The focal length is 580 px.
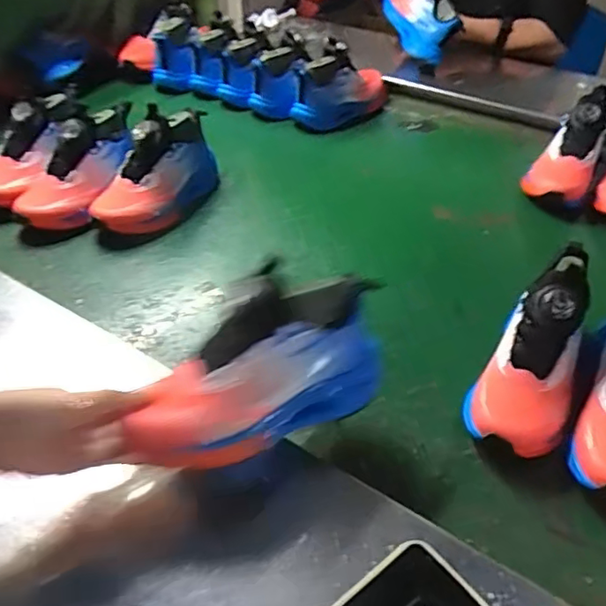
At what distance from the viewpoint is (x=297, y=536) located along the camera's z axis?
44.6 cm

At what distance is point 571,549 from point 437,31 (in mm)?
923

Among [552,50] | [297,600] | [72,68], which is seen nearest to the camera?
[297,600]

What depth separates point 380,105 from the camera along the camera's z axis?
1.074 meters

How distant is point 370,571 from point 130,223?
539 mm

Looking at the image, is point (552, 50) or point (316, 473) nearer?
point (316, 473)

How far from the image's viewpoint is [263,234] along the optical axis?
79.2 centimetres

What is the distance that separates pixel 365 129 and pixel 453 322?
499 mm

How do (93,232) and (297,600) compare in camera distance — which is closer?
(297,600)

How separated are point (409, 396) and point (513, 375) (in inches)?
4.06

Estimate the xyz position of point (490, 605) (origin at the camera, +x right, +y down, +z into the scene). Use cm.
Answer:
(13.1, 21.1, 40.7)

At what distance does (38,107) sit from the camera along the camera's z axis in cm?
80.7

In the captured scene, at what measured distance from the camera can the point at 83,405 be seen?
0.417 meters

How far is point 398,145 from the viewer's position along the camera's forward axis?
1.050 metres

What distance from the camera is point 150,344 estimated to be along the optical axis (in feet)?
2.088

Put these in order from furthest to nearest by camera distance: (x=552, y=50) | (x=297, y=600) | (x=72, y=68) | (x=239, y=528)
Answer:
(x=552, y=50) → (x=72, y=68) → (x=239, y=528) → (x=297, y=600)

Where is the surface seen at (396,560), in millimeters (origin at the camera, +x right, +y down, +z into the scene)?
(67, 186, 420)

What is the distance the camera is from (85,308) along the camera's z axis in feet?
2.230

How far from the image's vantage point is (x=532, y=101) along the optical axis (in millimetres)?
1161

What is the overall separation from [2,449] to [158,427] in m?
0.105

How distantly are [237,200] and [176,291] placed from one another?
0.223m

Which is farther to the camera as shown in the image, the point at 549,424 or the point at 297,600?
the point at 549,424

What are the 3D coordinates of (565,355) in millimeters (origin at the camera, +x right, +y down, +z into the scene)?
(244, 48, 540)
